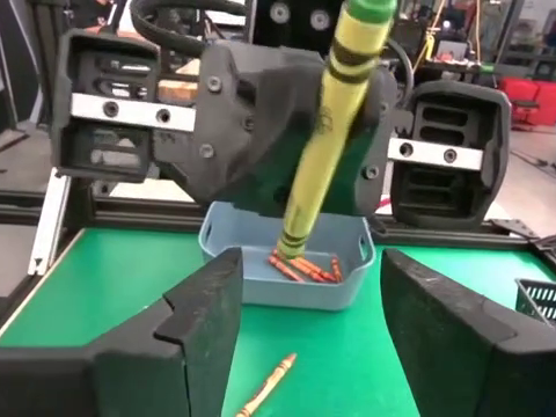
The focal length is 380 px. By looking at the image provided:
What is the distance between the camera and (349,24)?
0.206ft

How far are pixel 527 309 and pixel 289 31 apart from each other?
0.434 metres

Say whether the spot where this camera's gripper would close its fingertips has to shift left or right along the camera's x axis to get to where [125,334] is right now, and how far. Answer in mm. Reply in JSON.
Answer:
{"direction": "left", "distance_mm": 37}

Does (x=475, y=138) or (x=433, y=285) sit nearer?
(x=433, y=285)

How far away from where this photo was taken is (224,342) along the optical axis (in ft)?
0.271

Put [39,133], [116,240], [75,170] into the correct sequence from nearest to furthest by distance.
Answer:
[75,170] < [116,240] < [39,133]

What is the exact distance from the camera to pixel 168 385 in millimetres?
51

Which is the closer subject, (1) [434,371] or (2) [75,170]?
(1) [434,371]

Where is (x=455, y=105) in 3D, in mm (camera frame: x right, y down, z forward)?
(79, -46, 166)

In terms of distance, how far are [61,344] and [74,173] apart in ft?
1.012

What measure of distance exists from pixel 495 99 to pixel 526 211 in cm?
312.1

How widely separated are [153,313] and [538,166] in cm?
434.2

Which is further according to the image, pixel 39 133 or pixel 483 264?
pixel 39 133

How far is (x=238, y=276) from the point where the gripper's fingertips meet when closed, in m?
0.027

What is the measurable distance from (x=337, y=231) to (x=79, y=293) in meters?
0.341

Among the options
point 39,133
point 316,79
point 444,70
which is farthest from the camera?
point 444,70

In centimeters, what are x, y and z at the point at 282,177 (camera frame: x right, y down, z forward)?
(0.1, -0.9, 10.8)

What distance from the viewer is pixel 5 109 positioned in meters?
3.004

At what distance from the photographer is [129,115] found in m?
0.145

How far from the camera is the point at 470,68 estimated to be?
404.0 cm

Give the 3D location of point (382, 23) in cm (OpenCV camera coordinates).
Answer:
(1.7, -3.0, 6.1)

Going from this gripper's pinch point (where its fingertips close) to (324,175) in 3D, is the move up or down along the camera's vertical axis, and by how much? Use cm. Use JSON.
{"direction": "up", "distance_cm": 2.6}

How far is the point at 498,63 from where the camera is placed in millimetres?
4343

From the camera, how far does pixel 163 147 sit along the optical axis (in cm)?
15.3

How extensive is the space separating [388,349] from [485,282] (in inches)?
8.63

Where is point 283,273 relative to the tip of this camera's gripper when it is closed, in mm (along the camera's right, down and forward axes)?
(-5, 71, 403)

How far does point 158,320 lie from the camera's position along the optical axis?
0.215 ft
